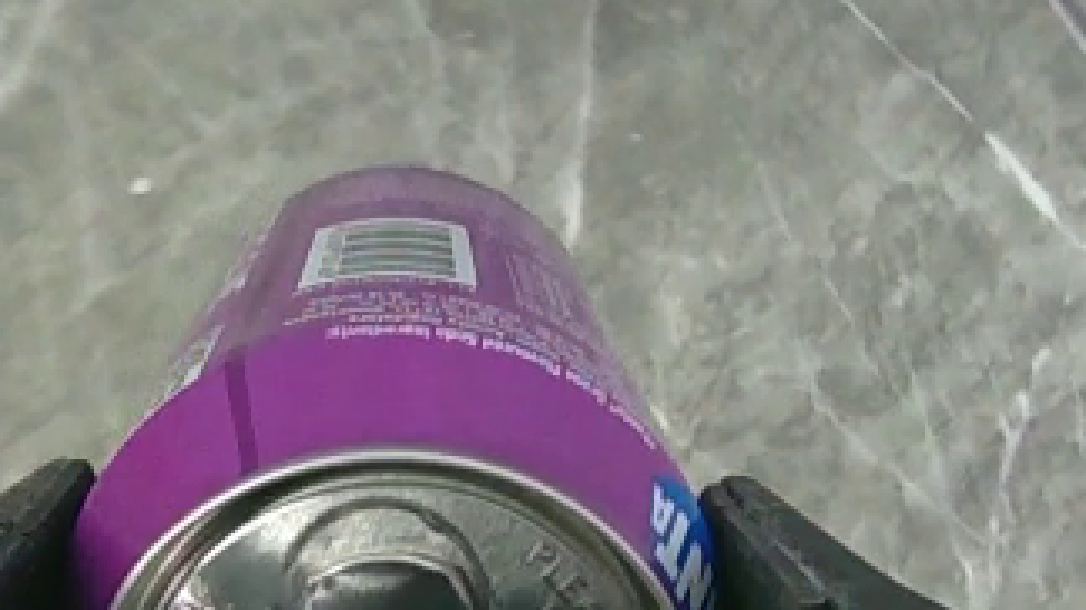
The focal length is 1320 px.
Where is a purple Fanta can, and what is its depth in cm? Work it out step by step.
Pixel: (393, 547)
Endpoints: (80, 591), (713, 561)
Apparent span = √((713 − 80)² + (591 − 561)²) = 634 px
Physical span ≈ 5.8 cm
Depth = focal length × physical span ÷ apparent span = 1320 × 5.8 ÷ 634 = 12.1 cm
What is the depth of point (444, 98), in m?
0.400
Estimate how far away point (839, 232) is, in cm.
39.1
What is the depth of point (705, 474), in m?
0.383
